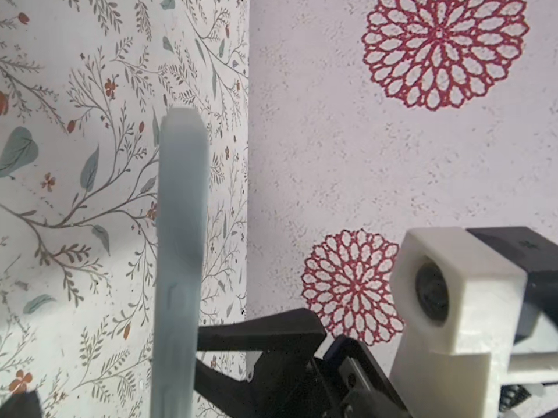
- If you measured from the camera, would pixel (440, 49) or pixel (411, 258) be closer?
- Pixel (411, 258), I think.
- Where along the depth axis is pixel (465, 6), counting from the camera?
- It's about 24.6 inches away.
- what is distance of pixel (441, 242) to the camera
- Looks like 5.6 inches.
